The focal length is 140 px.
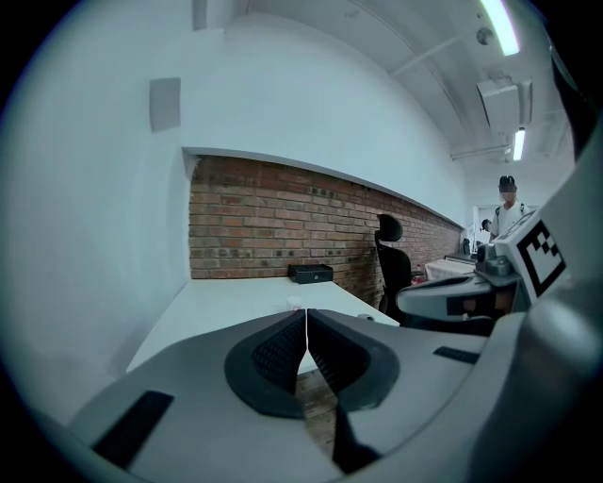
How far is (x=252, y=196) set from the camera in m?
0.752

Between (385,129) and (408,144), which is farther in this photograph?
(408,144)

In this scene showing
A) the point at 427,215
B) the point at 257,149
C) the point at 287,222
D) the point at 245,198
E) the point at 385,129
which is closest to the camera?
the point at 257,149

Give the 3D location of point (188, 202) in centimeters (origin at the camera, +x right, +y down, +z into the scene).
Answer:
(-59.9, -19.8, 61.9)

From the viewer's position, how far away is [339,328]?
0.073 metres

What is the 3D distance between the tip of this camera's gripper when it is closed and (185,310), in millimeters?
551

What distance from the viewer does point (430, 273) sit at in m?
1.290

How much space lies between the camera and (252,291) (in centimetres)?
63.2

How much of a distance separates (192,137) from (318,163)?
0.649 meters

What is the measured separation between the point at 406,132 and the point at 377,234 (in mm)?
1242

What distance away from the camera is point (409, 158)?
110.2cm

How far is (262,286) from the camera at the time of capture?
2.265 ft

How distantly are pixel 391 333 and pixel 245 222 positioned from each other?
0.792m

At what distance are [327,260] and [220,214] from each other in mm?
727

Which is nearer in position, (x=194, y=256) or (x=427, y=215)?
(x=194, y=256)

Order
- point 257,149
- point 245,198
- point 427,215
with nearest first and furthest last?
1. point 257,149
2. point 245,198
3. point 427,215

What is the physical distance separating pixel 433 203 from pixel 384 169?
1096 mm

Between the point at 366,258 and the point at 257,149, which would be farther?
the point at 366,258

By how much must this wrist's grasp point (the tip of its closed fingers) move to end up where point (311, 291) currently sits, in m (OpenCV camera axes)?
(0.033, 0.202, 0.565)

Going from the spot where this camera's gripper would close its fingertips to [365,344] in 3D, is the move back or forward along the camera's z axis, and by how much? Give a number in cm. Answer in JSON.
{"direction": "back", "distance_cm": 5.6}

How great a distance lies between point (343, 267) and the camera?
1.030 m

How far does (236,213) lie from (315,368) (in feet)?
2.463

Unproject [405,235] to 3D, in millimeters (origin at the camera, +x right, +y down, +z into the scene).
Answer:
(1107, -51, 1347)

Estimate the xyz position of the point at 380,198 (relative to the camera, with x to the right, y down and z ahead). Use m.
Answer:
(0.682, -0.368, 1.146)

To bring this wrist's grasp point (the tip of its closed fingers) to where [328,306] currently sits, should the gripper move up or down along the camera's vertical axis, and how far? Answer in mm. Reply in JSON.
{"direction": "down", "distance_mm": 217}

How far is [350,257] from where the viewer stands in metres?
1.052

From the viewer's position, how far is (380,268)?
1202 millimetres
